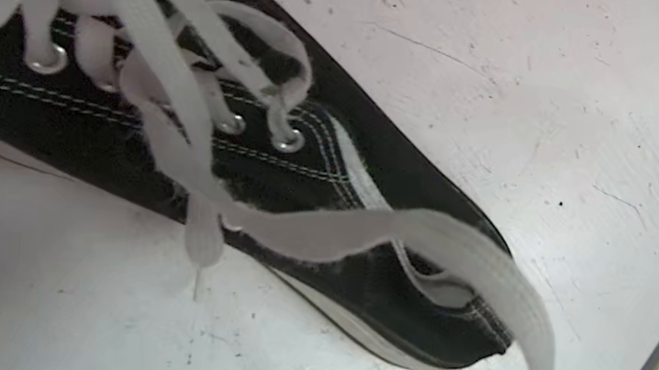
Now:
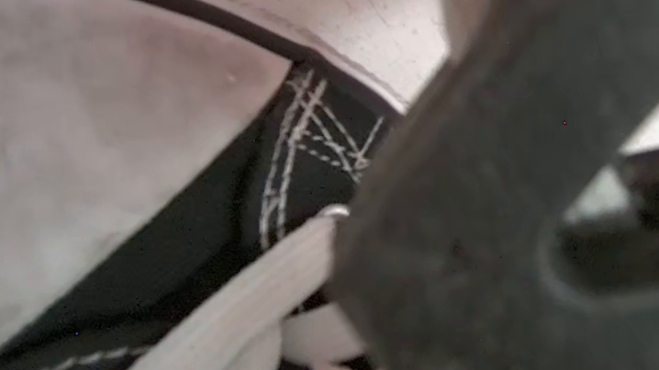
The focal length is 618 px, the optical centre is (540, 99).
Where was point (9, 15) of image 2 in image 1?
out of view
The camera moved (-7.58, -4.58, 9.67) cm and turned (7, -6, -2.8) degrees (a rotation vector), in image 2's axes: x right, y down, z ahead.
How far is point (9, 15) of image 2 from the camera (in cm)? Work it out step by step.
Same point in image 1: out of view, so can't triangulate
Depth ≈ 9.0 cm
